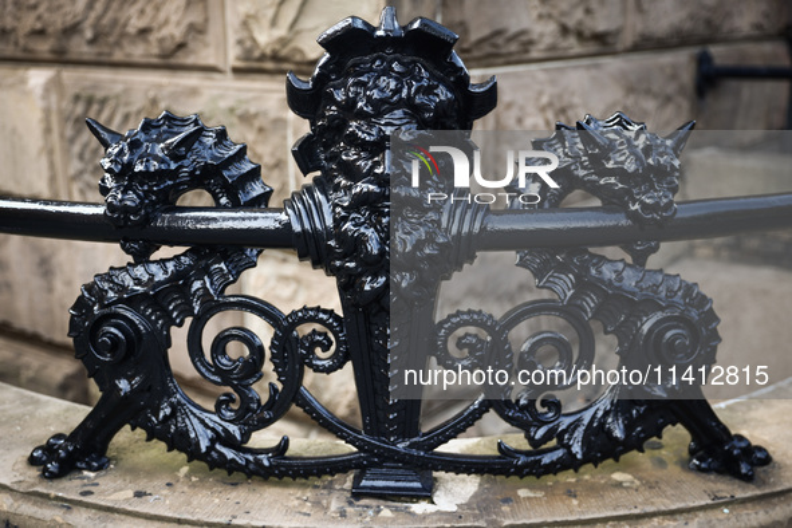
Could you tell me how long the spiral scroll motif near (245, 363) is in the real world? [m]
Around 0.13 m long.
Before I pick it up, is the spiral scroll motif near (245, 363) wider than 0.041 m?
Yes.
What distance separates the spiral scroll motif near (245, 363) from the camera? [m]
1.31 m, roughly.
